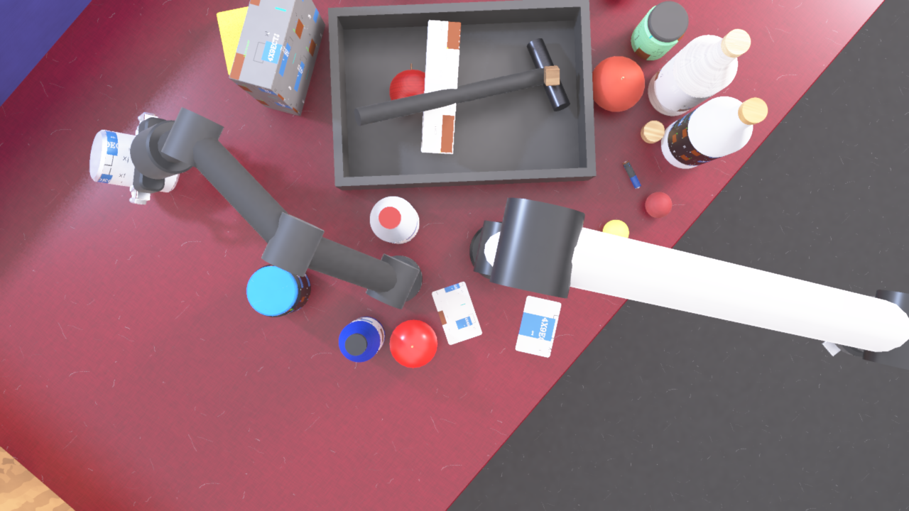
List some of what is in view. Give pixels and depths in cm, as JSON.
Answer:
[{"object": "block", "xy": [552, 75], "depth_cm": 124.0}, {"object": "ball", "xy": [658, 204], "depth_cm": 126.4}]

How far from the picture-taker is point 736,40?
1003 millimetres

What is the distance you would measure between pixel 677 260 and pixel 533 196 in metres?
0.570

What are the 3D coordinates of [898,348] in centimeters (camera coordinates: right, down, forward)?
(43.9, 9.2, 83.5)

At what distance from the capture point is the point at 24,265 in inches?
51.32

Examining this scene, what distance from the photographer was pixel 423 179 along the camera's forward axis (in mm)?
1229

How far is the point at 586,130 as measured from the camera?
4.031ft

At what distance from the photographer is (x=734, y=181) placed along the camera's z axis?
2017 millimetres

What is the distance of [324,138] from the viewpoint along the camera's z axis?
1.304 m

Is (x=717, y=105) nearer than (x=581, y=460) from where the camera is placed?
Yes

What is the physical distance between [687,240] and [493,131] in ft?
2.902

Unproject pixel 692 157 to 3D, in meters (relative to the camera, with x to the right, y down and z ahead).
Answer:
(0.338, -0.139, 1.203)

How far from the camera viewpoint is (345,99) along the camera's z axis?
1.290 meters

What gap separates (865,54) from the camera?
6.618 ft

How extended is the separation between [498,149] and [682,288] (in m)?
0.603

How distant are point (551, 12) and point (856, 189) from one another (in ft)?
3.725

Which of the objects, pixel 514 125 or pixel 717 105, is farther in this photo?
pixel 514 125

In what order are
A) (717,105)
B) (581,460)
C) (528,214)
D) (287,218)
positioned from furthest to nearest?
(581,460) > (717,105) > (287,218) > (528,214)
